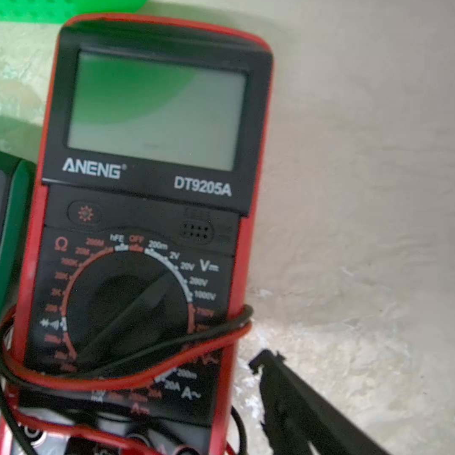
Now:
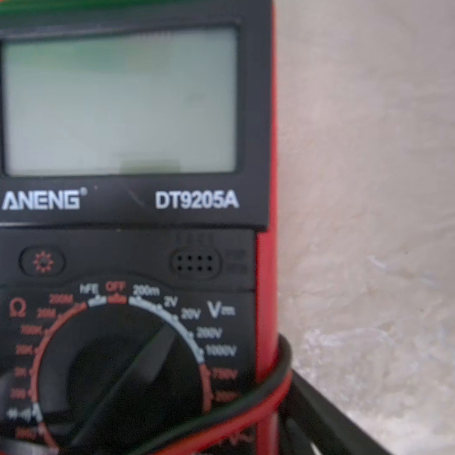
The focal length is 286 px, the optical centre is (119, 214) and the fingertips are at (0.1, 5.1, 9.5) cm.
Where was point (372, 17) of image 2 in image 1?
[346, 83]
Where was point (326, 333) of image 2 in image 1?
[306, 326]
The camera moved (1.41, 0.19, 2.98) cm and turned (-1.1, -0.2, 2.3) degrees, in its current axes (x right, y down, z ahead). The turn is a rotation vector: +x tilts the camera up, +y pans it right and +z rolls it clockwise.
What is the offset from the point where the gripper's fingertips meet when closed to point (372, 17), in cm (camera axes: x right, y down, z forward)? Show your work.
Match in image 1: (346, 83)
Lens distortion: small
Corrected for the turn = (346, 83) rotated by (1.1, 0.2, -2.3) degrees = (344, 67)
Shift in y = 67 - 17 = 50 px
Pixels from centre = 67 - 214 = -147 px
Depth = (focal length * move down - pixels from centre * move ahead) / shift = (286 * 0.19 - (-147) * 2.98) / 50 = (54.34 - (-438.06)) / 50 = 492.4 / 50 = 9.8 cm
Right of the camera: about 8.7 cm
Down from the camera: about -6.4 cm
From the fingertips = (right, down, depth) - fingertips = (8.7, -6.4, 9.8) - (0.1, 5.1, 9.5) = (8.6, -11.5, 0.3) cm
Between the fingers? no
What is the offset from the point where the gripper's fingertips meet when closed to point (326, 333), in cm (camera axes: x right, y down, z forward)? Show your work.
Match in image 1: (306, 326)
Lens distortion: small
Corrected for the turn = (306, 326) rotated by (1.1, 0.2, -2.3) degrees = (310, 312)
Shift in y = 312 - 333 = -21 px
Pixels from centre = 312 - 214 = 98 px
Depth = (focal length * move down - pixels from centre * move ahead) / shift = (286 * 0.19 - 98 * 2.98) / (-21) = (54.34 - 292.04) / (-21) = -237.7 / (-21) = 11.3 cm
Right of the camera: about 8.2 cm
Down from the camera: about 4.4 cm
From the fingertips = (right, down, depth) - fingertips = (8.2, 4.4, 11.3) - (0.1, 5.1, 9.5) = (8.1, -0.7, 1.8) cm
Between the fingers? no
